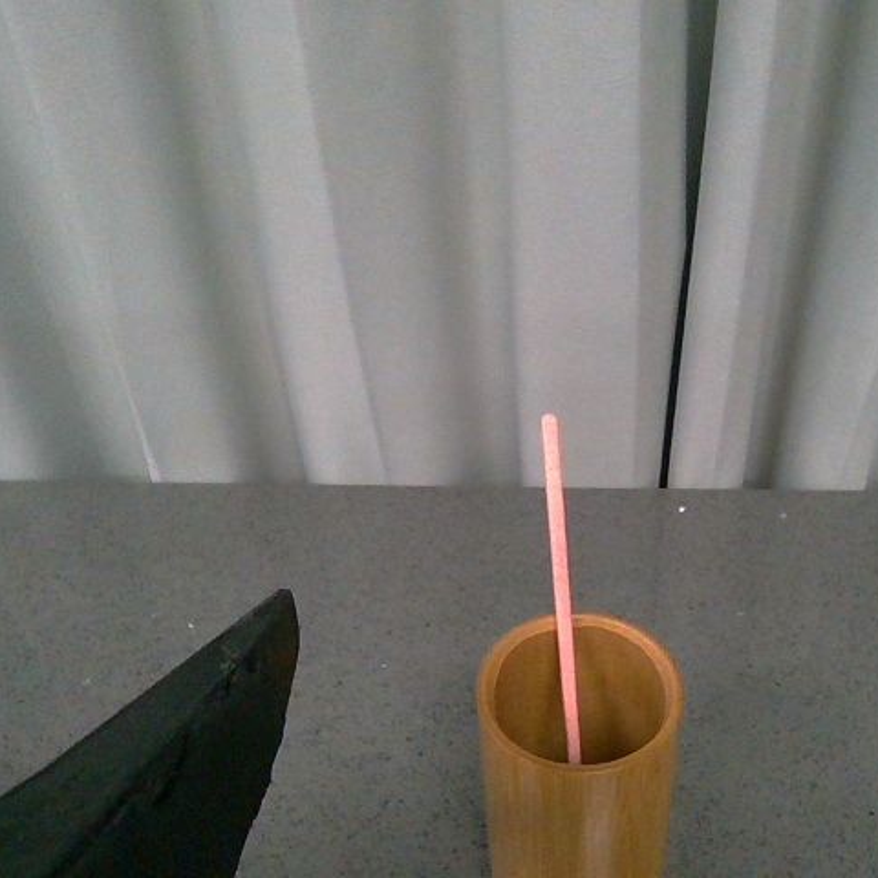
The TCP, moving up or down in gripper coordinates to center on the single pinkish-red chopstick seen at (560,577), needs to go 13 centimeters down.
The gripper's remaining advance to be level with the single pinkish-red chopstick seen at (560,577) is 16 centimeters.
